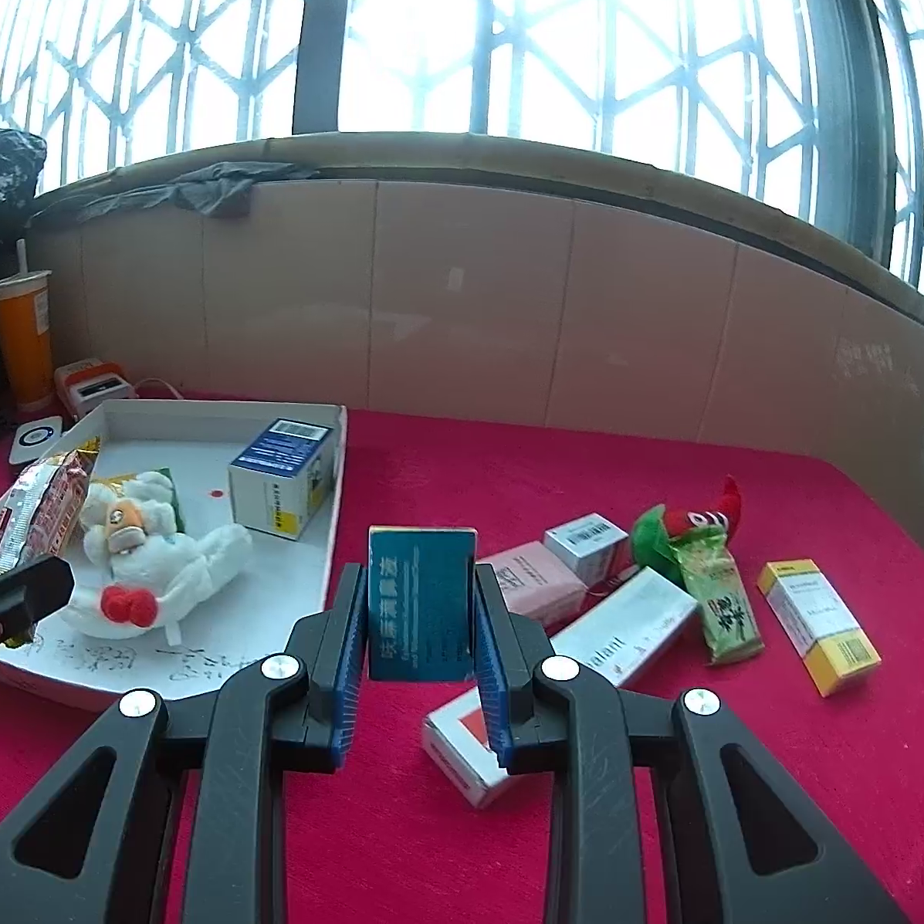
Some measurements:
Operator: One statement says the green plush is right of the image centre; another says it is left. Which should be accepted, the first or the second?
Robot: The first
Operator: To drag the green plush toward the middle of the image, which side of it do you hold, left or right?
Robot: Left
